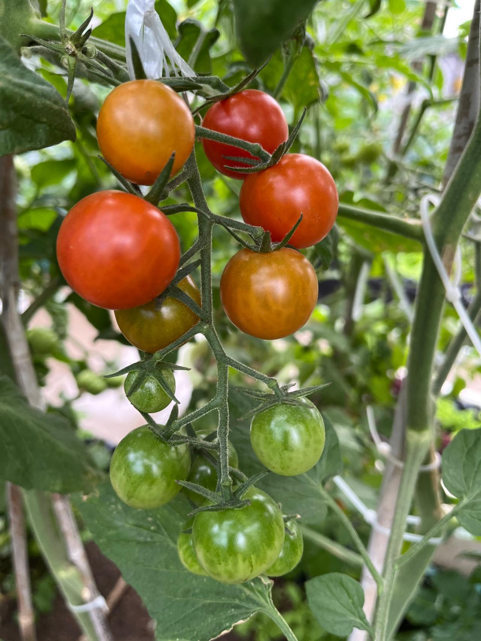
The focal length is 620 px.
The green unripe tomato near (x=240, y=538): how wide, in centimeters?
2.3 centimeters.
The cherry tomato cluster near (x=249, y=295): how wide?
A. 3.5 centimeters
B. 6.4 centimeters
B
The orange cherry tomato near (x=117, y=250): how wide?
A. 6.1 centimeters
B. 2.9 centimeters
C. 1.3 centimeters
B
